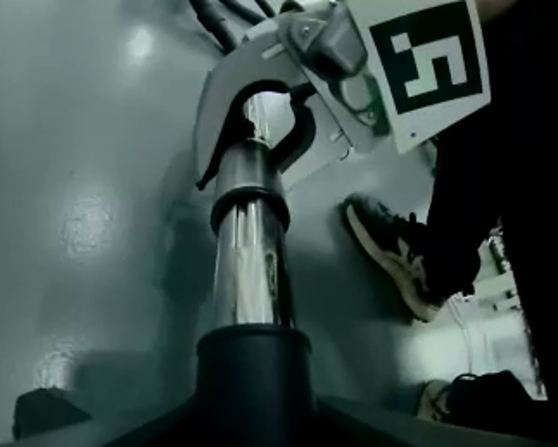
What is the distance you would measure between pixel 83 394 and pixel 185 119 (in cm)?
33.0

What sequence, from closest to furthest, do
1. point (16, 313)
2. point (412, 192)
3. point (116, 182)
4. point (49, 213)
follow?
1. point (16, 313)
2. point (49, 213)
3. point (116, 182)
4. point (412, 192)

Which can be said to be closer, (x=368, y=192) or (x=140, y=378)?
(x=140, y=378)

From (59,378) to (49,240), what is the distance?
4.12 inches

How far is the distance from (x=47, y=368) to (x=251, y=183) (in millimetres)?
178

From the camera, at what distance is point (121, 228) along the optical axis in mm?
206

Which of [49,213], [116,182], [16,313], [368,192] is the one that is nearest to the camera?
[16,313]

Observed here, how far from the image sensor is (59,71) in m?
0.240

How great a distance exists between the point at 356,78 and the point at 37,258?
9.71 inches

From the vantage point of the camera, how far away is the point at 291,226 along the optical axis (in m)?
0.367

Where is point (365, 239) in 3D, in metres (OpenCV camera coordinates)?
(0.154, 0.025, 0.457)

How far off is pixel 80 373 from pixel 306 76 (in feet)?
0.801

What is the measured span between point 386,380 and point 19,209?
493 millimetres

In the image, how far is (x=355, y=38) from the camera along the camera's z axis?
0.122m

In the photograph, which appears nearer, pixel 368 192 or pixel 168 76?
pixel 168 76

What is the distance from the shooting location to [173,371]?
17.1 cm

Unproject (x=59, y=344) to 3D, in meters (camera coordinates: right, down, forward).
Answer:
(-0.149, 0.077, 0.128)

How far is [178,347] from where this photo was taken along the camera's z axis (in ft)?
0.607

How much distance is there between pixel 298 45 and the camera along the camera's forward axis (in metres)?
0.134

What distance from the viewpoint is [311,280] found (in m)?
0.337

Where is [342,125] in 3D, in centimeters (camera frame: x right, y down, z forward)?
(4.3, -6.6, 17.3)

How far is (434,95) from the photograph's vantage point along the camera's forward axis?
135mm

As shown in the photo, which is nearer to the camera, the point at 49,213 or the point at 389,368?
the point at 49,213
